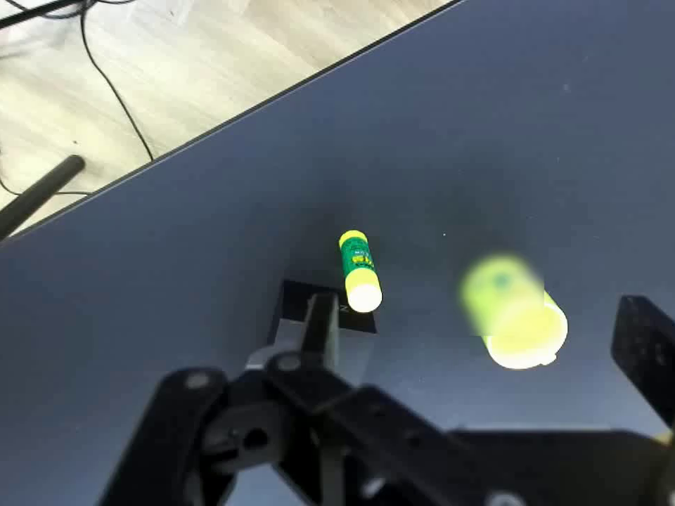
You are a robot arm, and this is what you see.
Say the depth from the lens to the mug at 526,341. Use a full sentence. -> Along the camera's viewing axis, the mug at 526,341 is 49.9 cm out.
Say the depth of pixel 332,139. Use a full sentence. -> Along the camera's viewing axis, pixel 332,139 is 51.0 cm out.
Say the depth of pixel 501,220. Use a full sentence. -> Along the camera's viewing axis, pixel 501,220 is 56.4 cm out.
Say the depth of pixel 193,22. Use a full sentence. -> Along the camera's viewing axis, pixel 193,22 is 113.7 cm out.
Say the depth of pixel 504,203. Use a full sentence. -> Along the camera's viewing axis, pixel 504,203 is 55.5 cm out.
